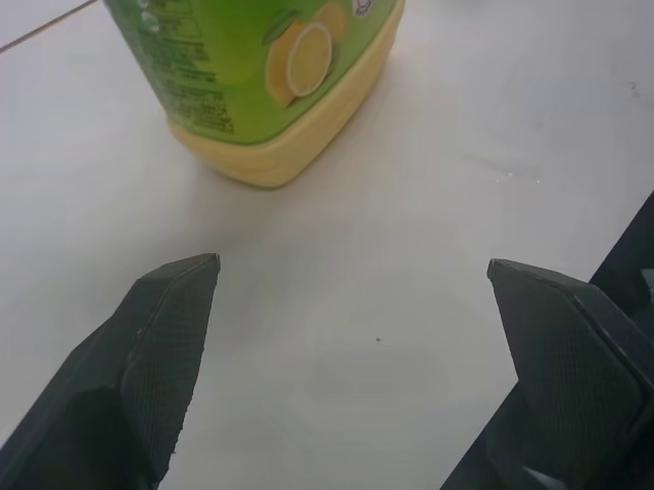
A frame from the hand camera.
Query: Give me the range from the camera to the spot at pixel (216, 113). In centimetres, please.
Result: 14.6
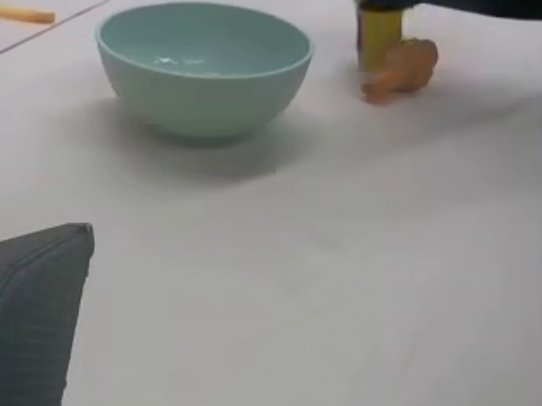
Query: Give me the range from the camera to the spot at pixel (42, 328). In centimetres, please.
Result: 8.0
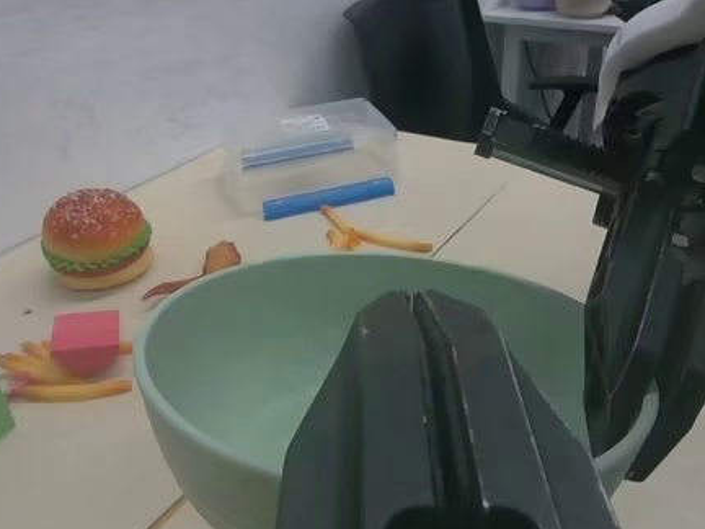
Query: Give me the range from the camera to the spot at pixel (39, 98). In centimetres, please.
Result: 65.3
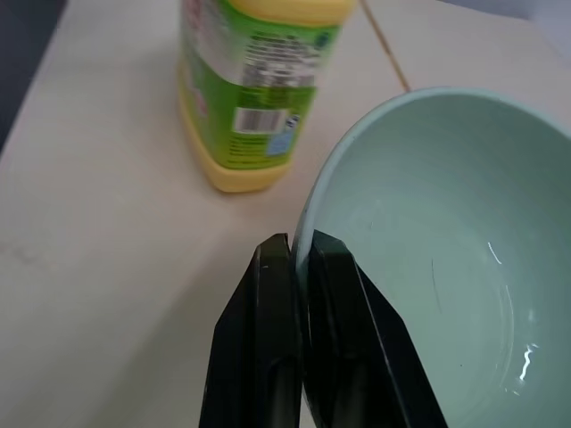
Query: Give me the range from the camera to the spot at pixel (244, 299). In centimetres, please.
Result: 7.0
